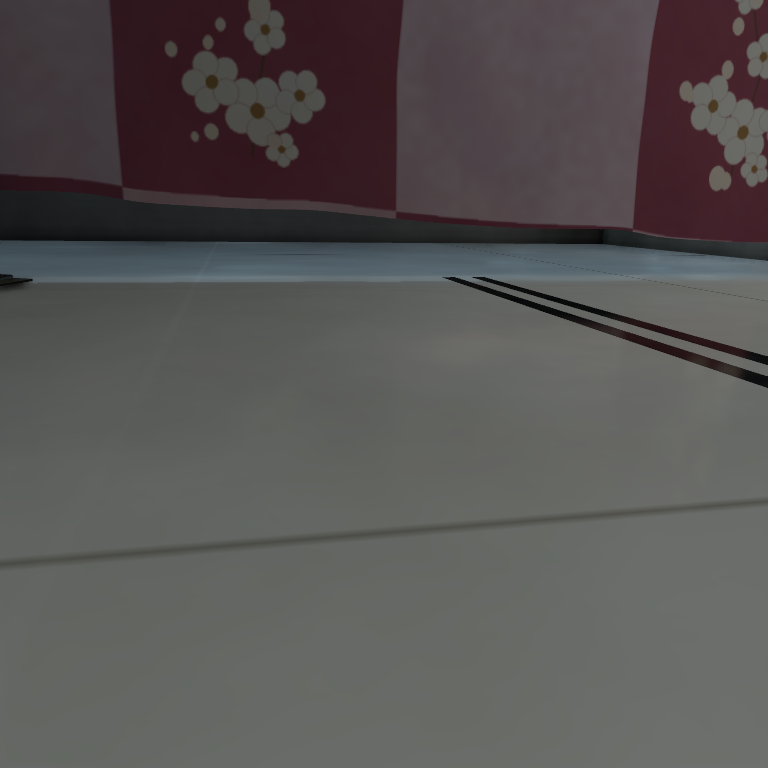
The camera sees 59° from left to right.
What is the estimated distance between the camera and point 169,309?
60.2cm

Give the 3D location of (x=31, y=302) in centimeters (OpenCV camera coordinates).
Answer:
(-32.5, -7.5, 63.1)

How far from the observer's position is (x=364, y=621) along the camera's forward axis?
0.151 metres

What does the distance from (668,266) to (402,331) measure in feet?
2.784

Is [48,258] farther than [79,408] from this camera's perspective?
Yes

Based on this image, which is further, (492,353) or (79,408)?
(492,353)

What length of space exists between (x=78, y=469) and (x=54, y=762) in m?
0.138

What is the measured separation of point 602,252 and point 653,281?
696mm

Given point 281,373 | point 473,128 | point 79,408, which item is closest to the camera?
point 79,408

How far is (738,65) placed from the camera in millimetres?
944

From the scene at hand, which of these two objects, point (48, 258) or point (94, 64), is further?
point (48, 258)

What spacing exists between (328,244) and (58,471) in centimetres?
155.6

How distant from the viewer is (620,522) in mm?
201

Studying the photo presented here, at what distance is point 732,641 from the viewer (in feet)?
0.479

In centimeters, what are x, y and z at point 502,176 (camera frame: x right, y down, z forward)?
(15.9, -27.9, 91.9)

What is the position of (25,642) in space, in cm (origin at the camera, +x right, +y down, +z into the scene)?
(-7.4, 5.4, 14.2)

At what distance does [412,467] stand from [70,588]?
0.118 m

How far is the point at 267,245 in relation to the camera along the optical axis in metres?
1.649

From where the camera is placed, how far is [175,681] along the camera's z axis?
0.131 meters

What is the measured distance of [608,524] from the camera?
20.0 cm

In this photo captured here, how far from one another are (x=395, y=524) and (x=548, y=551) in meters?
0.043

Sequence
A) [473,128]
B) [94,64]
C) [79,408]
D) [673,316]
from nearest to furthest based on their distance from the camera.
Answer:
1. [79,408]
2. [673,316]
3. [94,64]
4. [473,128]

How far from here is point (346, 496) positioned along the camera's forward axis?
0.216 m
